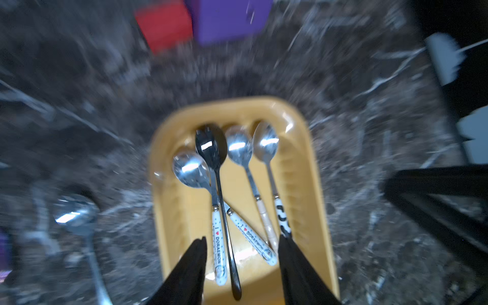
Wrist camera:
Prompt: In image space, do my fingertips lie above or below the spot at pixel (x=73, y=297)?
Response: Above.

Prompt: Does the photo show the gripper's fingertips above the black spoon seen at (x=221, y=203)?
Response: No.

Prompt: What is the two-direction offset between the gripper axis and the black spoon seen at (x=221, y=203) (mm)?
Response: Left 24 millimeters, down 71 millimeters.

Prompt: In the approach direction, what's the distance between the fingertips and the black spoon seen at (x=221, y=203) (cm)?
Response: 10.4 centimeters.

